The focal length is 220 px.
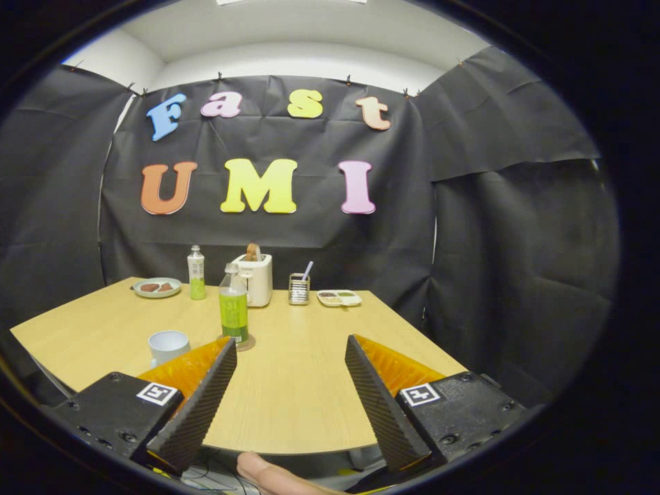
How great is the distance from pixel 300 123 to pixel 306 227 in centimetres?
65.4

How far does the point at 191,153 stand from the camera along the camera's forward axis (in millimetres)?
881

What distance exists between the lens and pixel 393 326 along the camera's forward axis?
0.59m

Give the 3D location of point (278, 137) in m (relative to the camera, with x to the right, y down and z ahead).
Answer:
(-0.241, -0.646, 0.979)

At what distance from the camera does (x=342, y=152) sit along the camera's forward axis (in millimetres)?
1035

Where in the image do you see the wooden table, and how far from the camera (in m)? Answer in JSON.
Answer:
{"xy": [295, 392], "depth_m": 0.297}

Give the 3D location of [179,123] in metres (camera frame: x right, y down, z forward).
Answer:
(-0.819, -0.843, 0.845)

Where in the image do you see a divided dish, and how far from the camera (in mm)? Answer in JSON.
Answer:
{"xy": [339, 298], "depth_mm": 811}

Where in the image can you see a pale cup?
(168, 346)

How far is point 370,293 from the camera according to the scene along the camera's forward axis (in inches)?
37.02

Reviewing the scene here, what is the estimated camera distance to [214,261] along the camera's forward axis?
92.1cm

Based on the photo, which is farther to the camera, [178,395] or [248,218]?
[248,218]

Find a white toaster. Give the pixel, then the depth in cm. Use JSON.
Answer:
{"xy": [256, 278], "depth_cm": 68.5}

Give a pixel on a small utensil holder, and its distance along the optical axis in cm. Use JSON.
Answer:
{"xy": [299, 287], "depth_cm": 78.6}

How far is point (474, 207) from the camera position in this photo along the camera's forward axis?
823mm

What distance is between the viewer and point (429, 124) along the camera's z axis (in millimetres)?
990

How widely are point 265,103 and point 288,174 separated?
54.9 centimetres

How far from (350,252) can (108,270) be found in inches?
53.57

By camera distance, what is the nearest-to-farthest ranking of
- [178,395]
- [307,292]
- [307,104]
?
1. [178,395]
2. [307,292]
3. [307,104]

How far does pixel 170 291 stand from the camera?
2.176 ft

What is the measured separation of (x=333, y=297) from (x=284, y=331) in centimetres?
30.4

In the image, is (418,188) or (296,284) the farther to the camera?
(418,188)

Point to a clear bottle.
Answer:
(234,306)
